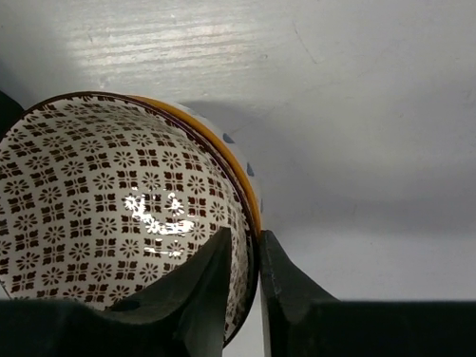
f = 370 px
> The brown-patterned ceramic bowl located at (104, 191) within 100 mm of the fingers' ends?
Yes
